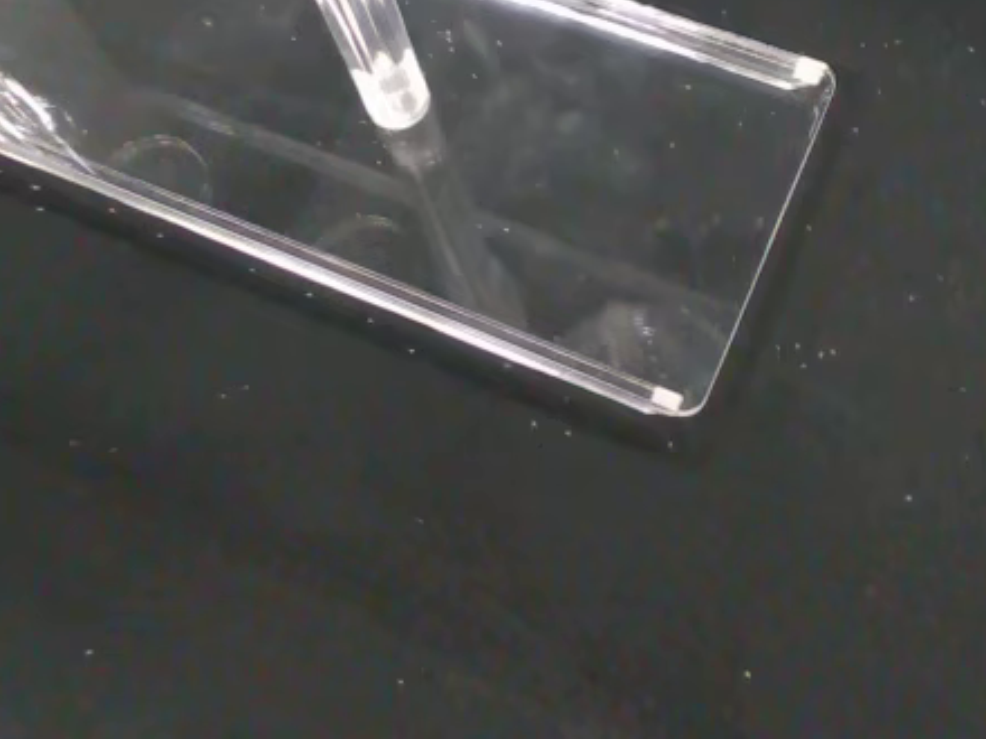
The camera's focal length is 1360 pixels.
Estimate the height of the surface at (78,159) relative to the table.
0.0cm.

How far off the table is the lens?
30.2cm.

